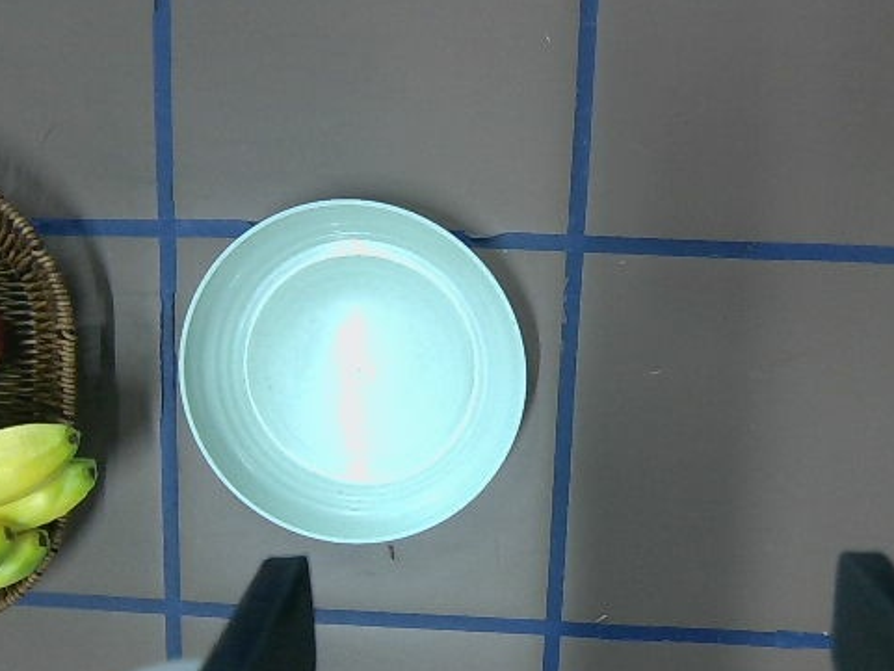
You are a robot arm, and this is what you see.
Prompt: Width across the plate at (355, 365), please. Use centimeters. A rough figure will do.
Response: 20 cm

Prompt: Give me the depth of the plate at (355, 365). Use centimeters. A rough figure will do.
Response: 51 cm

